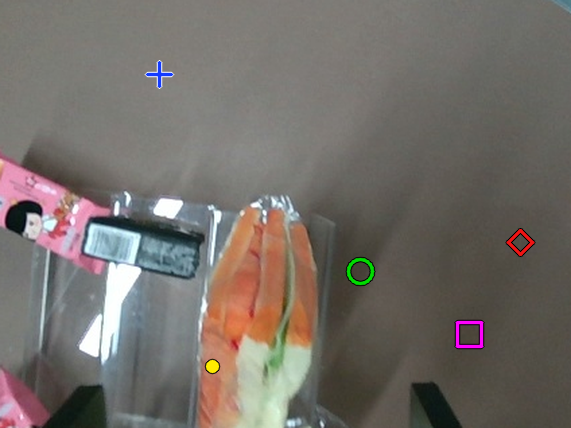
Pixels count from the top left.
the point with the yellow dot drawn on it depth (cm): 24
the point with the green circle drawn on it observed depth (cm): 47
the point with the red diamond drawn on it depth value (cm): 47
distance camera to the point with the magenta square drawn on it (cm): 47
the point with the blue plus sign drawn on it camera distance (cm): 47
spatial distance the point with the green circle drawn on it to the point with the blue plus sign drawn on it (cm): 25
